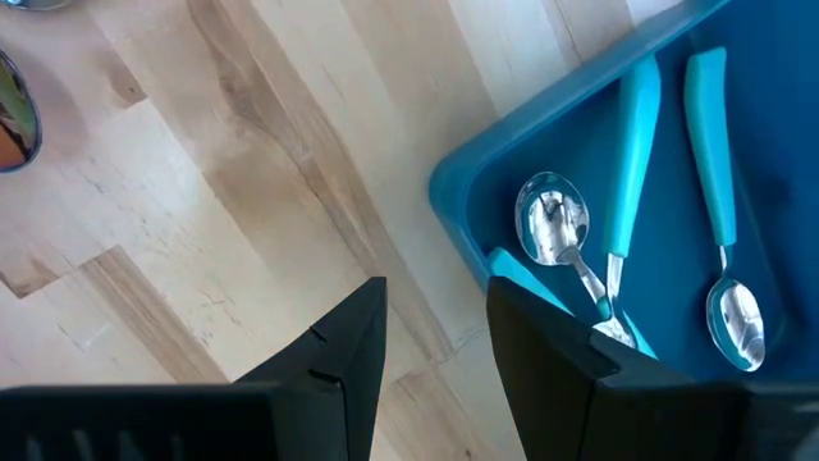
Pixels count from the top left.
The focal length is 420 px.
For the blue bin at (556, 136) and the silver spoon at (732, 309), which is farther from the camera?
The silver spoon lies farther out.
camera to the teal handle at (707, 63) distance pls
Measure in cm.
The depth is 21.1 centimetres.
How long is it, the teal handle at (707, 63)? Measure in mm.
Best guess, 103 millimetres.
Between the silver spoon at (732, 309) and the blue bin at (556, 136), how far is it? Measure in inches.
Looks like 6.3 inches.
